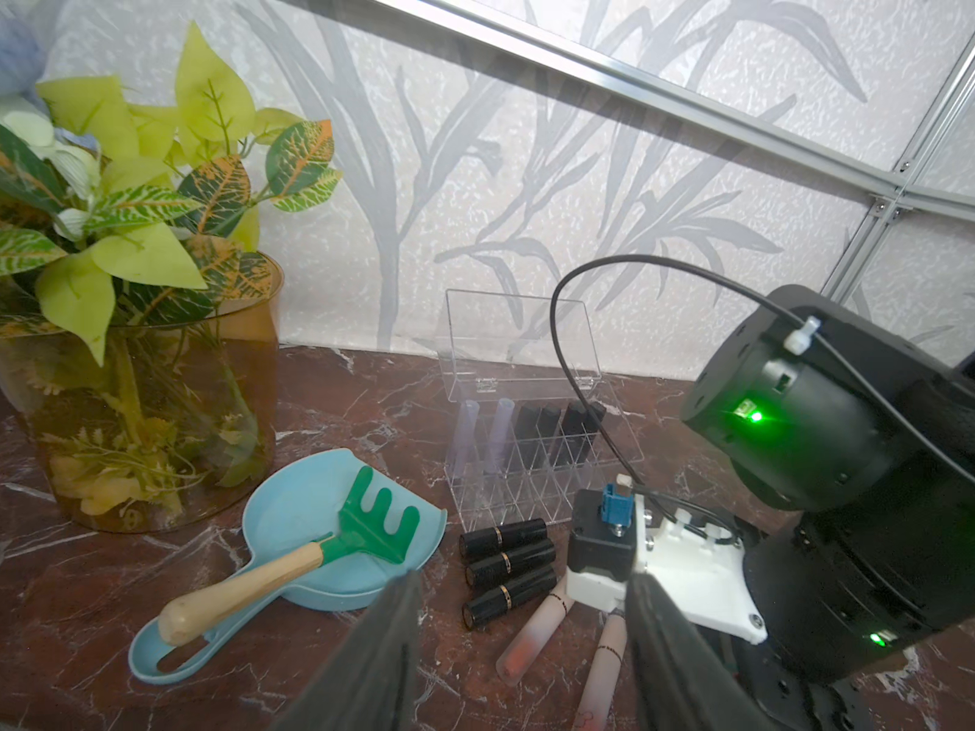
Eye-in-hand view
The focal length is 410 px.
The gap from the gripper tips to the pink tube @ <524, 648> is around 23.4 cm.
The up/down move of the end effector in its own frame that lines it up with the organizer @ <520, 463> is 18.8 cm down.
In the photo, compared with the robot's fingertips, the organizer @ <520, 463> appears higher.
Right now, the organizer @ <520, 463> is 33.0 cm from the gripper tips.
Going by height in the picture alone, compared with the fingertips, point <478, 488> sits higher.
